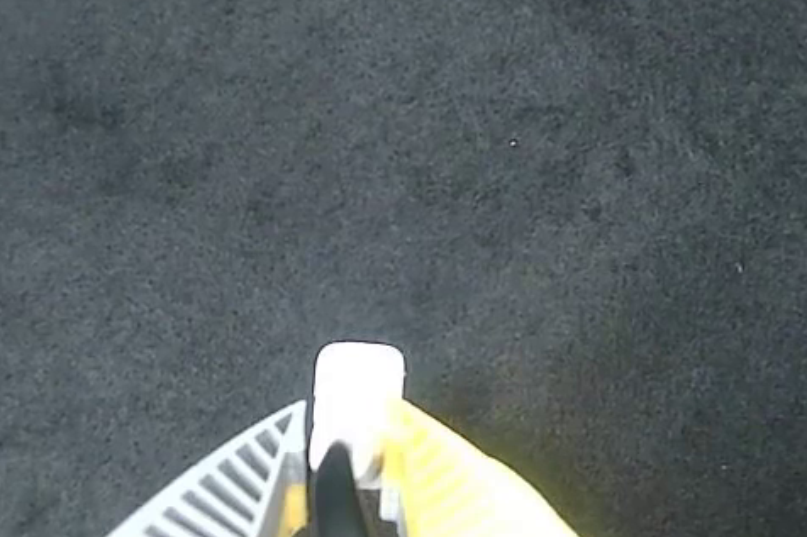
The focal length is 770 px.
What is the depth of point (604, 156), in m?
0.186
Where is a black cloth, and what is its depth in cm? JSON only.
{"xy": [556, 114], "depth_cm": 18.7}
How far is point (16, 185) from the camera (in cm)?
17.9
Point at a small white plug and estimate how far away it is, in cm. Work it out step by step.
Location: (356, 387)
Edge pixels: (352, 454), (362, 343)
Apparent span = √((362 - 352)² + (454 - 343)²) = 111 px
Physical span ≈ 2.0 cm
Distance = focal length × physical span / apparent span = 770 × 2.0 / 111 = 13.9 cm
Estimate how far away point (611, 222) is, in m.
0.183
